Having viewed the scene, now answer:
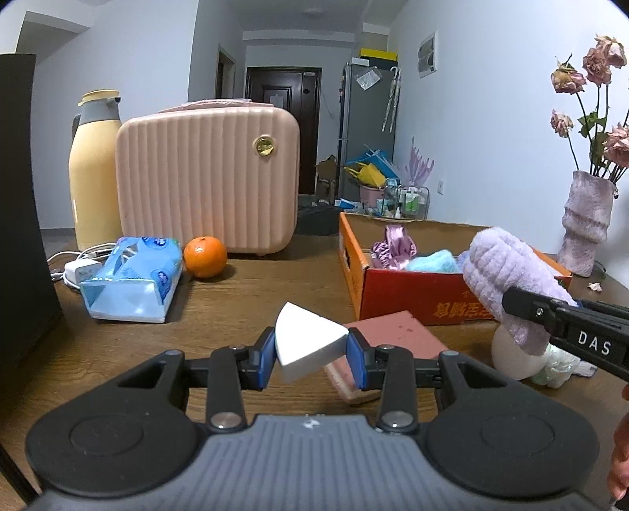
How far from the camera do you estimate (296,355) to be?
13.1cm

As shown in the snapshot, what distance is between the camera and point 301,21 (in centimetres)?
312.9

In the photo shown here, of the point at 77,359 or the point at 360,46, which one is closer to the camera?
the point at 77,359

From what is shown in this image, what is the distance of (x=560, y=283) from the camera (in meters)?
0.304

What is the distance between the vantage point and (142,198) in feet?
1.351

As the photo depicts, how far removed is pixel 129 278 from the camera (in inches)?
10.61

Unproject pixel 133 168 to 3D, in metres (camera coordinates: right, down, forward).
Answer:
(-0.287, -0.150, 0.390)

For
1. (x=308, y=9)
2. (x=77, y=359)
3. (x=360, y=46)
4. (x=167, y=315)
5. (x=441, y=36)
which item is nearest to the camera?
(x=77, y=359)

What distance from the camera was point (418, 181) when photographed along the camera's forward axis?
219.2 centimetres

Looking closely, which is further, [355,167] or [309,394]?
[355,167]

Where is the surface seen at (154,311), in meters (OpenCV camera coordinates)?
(-0.174, 0.054, 0.288)

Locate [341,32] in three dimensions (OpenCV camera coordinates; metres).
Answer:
(0.432, -3.486, 3.436)

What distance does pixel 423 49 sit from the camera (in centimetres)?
180.0

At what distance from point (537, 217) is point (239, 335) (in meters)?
1.154

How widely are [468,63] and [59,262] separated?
1991 mm

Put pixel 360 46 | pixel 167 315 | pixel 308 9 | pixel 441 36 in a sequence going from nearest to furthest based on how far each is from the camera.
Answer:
1. pixel 167 315
2. pixel 441 36
3. pixel 308 9
4. pixel 360 46

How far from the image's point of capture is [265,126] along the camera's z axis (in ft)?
1.263

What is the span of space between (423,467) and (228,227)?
43.8 centimetres

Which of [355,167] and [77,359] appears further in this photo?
[355,167]

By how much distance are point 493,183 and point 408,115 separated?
5.002ft

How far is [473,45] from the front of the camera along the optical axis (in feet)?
3.752

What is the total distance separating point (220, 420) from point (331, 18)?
174.91 inches

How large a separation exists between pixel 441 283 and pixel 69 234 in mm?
3967
